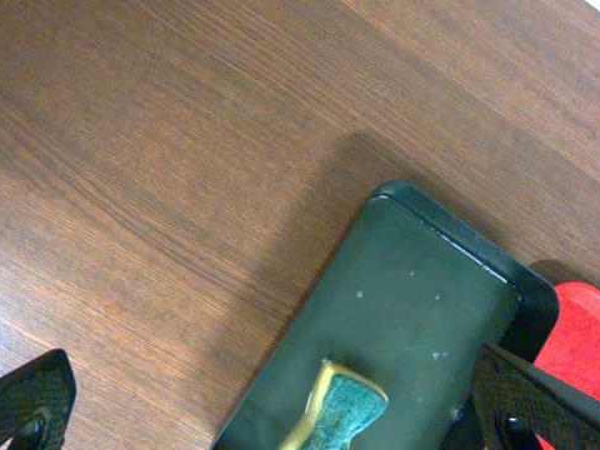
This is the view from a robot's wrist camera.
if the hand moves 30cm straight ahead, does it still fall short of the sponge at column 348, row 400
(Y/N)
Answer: N.
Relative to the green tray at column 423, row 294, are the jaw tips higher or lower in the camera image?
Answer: Lower.
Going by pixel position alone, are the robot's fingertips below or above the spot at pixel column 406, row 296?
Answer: Below.
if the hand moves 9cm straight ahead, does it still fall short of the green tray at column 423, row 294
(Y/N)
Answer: Y.
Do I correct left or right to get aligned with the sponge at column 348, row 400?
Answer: Right.
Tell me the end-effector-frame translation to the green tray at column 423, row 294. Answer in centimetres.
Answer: Right by 12.8cm, down by 13.8cm, forward by 22.2cm.
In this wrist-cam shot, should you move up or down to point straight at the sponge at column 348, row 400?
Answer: Down.
